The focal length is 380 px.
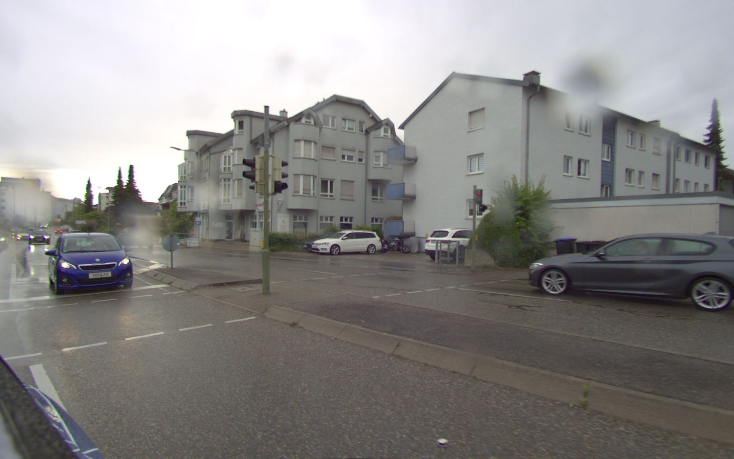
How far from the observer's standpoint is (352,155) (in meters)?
35.2

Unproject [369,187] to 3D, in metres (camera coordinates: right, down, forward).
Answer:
(0.74, -3.75, 36.11)

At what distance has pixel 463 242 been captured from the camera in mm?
18780

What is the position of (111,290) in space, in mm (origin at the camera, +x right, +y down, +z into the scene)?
(-6277, 1514, 9577)

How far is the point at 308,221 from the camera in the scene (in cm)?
3300

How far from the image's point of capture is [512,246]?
49.0 ft

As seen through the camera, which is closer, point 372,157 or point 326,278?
point 326,278

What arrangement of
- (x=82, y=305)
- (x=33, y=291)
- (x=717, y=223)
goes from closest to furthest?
(x=82, y=305), (x=33, y=291), (x=717, y=223)

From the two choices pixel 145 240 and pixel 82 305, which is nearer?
pixel 82 305

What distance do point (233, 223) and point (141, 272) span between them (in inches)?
1050

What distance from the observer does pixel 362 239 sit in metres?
24.0

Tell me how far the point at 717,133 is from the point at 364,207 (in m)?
44.4

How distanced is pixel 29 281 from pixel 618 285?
1610 centimetres

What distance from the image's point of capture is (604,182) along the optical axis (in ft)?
81.8

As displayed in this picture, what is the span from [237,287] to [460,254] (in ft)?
37.3

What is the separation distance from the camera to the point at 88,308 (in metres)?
7.52

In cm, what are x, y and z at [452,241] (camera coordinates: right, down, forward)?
(425, 63, 1782)

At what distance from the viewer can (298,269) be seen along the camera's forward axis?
1550cm

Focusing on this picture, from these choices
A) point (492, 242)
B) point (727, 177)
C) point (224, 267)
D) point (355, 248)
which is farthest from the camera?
point (727, 177)

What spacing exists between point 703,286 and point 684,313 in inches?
23.5

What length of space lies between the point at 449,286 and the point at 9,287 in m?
12.1

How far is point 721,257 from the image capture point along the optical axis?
6.83 metres

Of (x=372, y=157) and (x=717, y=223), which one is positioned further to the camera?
(x=372, y=157)
